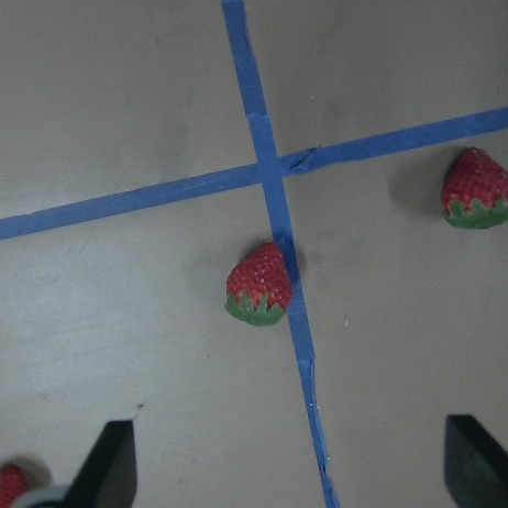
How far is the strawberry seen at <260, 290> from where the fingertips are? 7.8 cm
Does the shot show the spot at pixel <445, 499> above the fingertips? no
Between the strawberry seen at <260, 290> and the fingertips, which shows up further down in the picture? the fingertips
